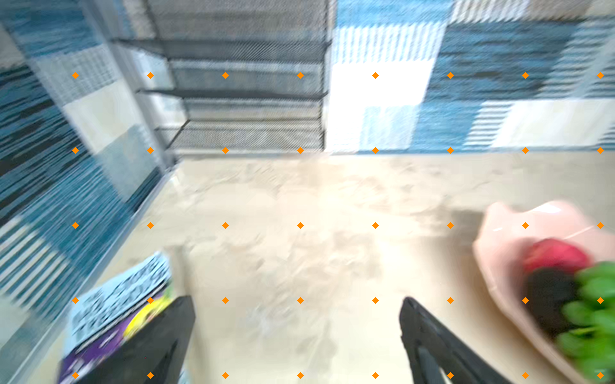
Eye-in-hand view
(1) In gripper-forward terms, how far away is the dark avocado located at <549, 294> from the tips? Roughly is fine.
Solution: About 0.09 m
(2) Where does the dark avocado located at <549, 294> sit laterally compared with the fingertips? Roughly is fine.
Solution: 0.27 m to the right
